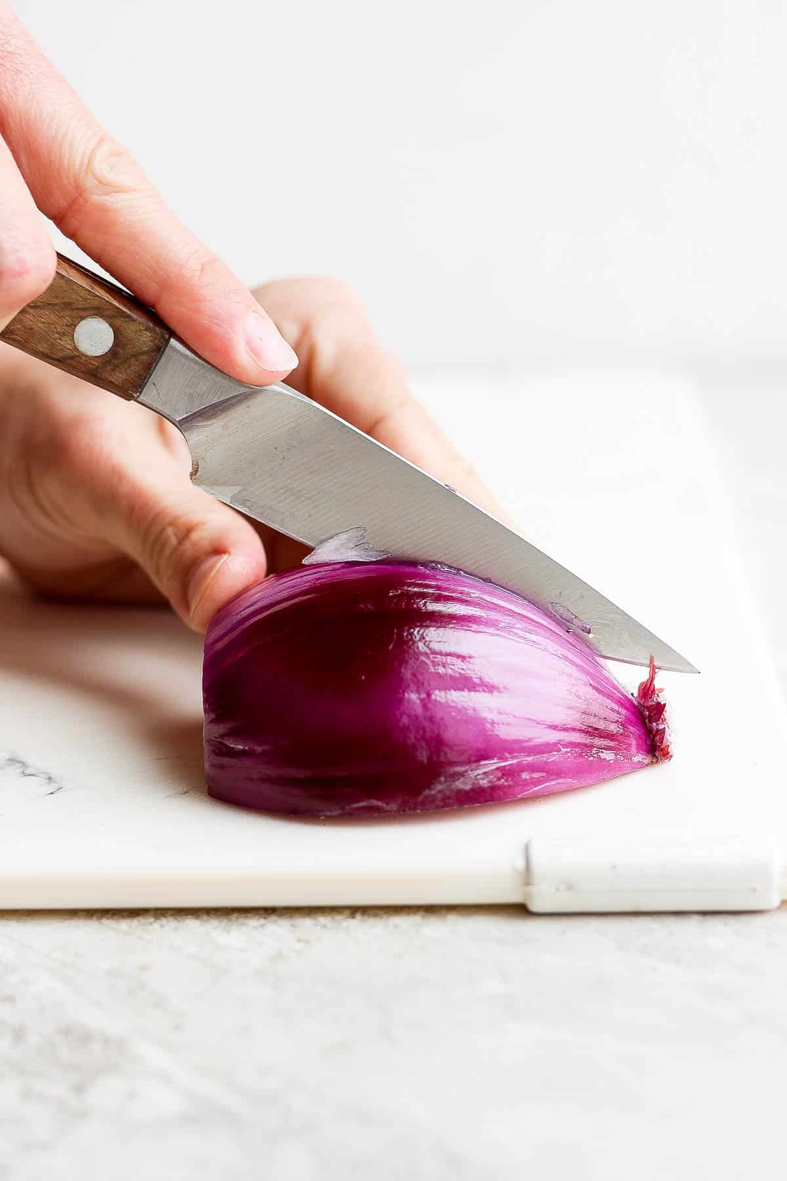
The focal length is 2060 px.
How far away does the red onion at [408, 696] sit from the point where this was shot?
33 centimeters.
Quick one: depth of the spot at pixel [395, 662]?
It's 33 centimeters away.
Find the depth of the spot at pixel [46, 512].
Looks like 41 centimeters.
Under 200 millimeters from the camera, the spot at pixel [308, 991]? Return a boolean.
false
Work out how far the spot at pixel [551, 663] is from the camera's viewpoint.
34 centimeters from the camera.
